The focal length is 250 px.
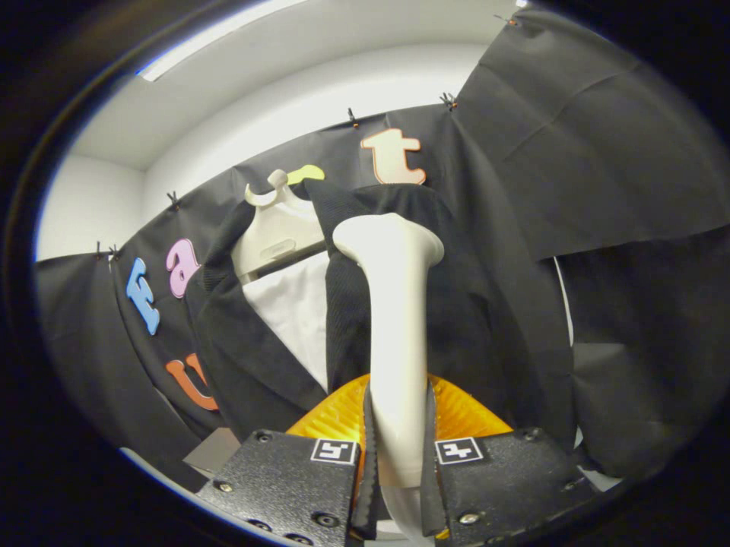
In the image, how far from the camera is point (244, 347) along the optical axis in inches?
9.67

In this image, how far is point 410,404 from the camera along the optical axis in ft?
0.326

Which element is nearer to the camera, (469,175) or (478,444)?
(478,444)

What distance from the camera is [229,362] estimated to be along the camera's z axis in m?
0.259

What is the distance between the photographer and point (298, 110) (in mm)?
787

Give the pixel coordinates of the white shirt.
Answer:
[296, 311]

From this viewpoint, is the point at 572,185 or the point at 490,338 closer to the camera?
the point at 490,338

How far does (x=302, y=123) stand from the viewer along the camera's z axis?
0.783 meters

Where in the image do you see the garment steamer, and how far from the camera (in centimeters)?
[395,304], 13.2 centimeters

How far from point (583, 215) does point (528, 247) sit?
0.281 meters

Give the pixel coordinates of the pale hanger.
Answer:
[278, 228]

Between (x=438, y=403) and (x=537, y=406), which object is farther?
(x=537, y=406)

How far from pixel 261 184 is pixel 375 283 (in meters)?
0.803

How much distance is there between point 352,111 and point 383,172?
38.6 centimetres

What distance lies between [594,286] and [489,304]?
59.9cm

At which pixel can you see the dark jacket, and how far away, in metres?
(471, 304), 0.246 metres

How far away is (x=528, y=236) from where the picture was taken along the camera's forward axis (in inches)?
25.52

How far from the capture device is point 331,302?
243 millimetres

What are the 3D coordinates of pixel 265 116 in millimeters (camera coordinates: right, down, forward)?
(-484, -789, 792)

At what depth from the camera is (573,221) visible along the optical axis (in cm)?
43.9

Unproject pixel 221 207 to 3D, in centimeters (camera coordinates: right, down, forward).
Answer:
(-53.4, -27.4, 75.0)
